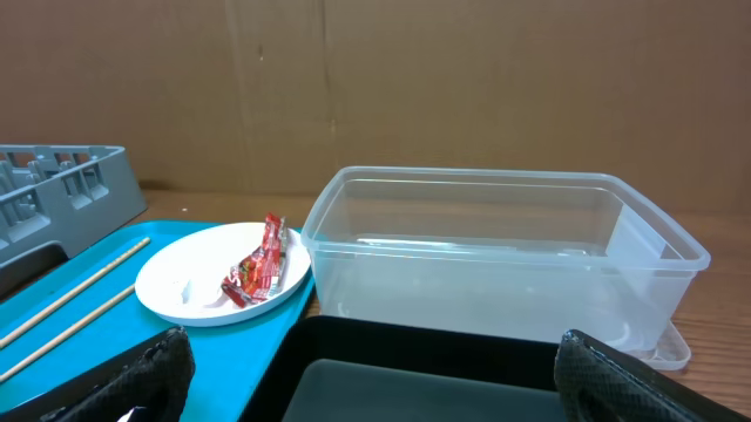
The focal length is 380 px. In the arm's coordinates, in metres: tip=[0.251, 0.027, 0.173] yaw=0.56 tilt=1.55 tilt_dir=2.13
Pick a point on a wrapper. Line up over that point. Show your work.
Wrapper: at (261, 270)
Spot straight below the gripper: below the image
Gap right in the image ~ -0.124 m
Gap up in the image ~ 0.270 m
Image right, in the arm's axes = (cos(yaw), sin(yaw)) = (cos(0.56), sin(0.56)) = (0.847, 0.531)
Image up, in the arm's axes = (-sin(yaw), cos(yaw)) = (-0.531, 0.847)
Move = gap right * image right + gap up * image up = -0.124 * (0.847, 0.531) + 0.270 * (-0.531, 0.847) = (-0.248, 0.163) m
New position = tip + move = (0.251, 0.027) + (-0.248, 0.163) = (0.003, 0.190) m
Length of the move = sqrt((-0.248)**2 + 0.163**2) = 0.297 m
Lined up before moving (within 0.02 m)? 0.297 >= 0.02, so no
